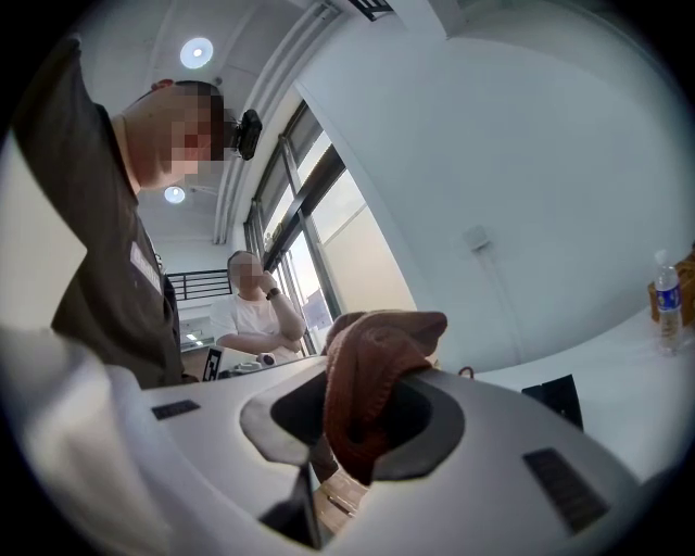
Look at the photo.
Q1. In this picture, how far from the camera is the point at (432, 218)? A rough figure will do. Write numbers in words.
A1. Sixty-seven centimetres

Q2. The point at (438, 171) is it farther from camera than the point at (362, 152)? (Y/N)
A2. N

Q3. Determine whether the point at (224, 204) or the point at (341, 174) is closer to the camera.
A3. The point at (341, 174)

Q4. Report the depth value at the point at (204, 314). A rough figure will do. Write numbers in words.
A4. Three hundred six centimetres

